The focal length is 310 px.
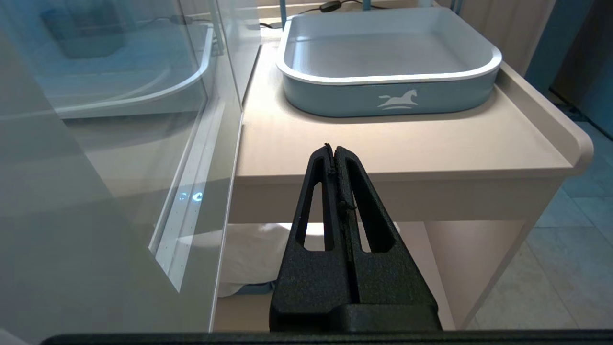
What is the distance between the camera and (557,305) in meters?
1.101

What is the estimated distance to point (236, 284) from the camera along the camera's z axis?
744 mm

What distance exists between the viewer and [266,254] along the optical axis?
67.1 centimetres

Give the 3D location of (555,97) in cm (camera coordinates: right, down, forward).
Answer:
(169.9, -52.1, 210.5)

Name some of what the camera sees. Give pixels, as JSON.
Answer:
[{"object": "door", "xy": [120, 158]}]

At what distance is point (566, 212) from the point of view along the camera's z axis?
1.362 m

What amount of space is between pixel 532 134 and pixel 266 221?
0.381m

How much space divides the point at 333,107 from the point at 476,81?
203mm

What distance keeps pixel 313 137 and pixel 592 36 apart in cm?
234.0

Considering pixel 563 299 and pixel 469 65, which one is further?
pixel 563 299

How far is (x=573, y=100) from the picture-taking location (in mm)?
2001

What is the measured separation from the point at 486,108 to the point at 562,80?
7.300 ft

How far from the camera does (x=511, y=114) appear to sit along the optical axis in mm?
444

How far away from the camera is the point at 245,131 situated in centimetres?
44.7

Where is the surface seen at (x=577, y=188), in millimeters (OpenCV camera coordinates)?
(1276, 73, 1454)

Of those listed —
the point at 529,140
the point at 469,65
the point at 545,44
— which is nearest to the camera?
the point at 529,140

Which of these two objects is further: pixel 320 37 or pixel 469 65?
pixel 320 37

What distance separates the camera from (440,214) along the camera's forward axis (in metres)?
0.435
